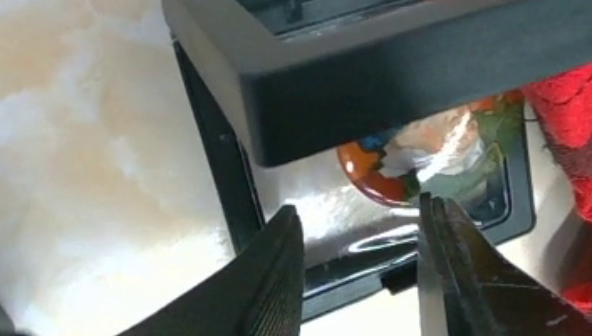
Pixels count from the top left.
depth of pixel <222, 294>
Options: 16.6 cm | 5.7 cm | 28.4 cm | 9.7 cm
9.7 cm
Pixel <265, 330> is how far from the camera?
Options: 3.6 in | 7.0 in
3.6 in
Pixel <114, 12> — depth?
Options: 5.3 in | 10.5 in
5.3 in
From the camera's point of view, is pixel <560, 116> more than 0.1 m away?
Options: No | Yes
Yes
